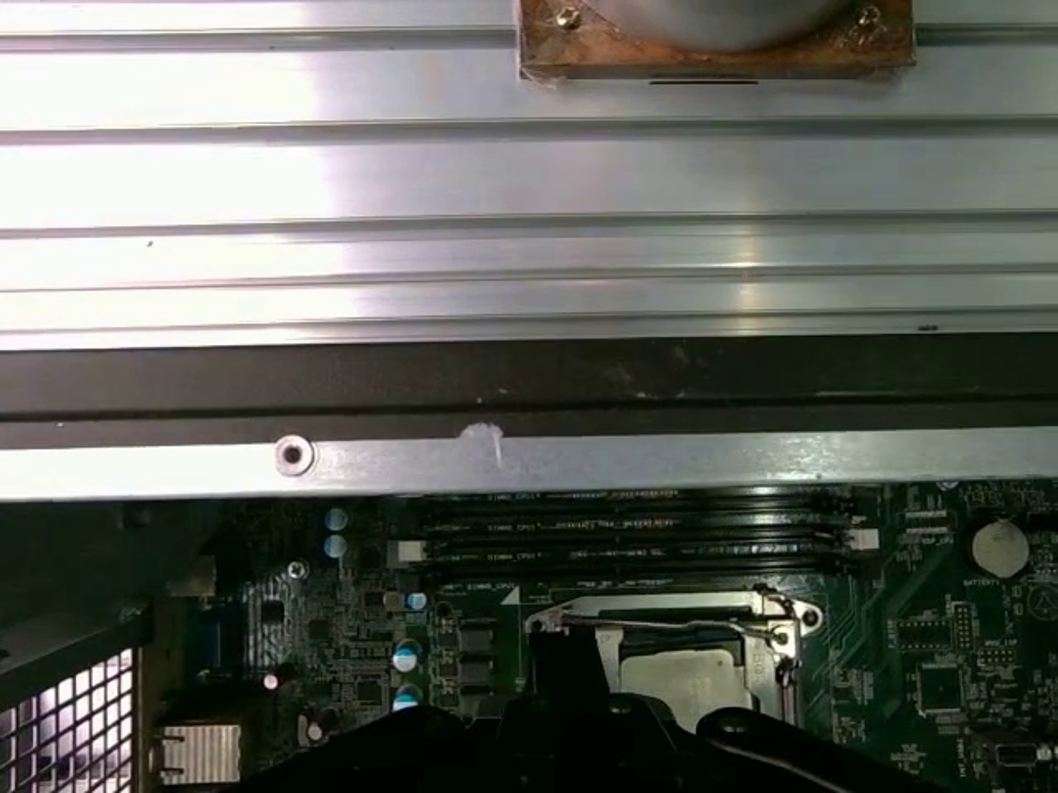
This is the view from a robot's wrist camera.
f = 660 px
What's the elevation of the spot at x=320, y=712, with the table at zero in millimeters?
36 millimetres
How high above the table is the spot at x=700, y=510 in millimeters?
33 millimetres
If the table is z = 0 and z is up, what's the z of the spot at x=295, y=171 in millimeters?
0 millimetres
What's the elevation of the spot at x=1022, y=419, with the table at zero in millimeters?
178 millimetres
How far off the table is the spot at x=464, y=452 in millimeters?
178 millimetres
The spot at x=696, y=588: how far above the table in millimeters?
34 millimetres
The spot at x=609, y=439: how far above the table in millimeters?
178 millimetres
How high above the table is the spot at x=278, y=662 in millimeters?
34 millimetres
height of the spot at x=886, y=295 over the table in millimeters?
0 millimetres
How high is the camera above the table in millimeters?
258 millimetres
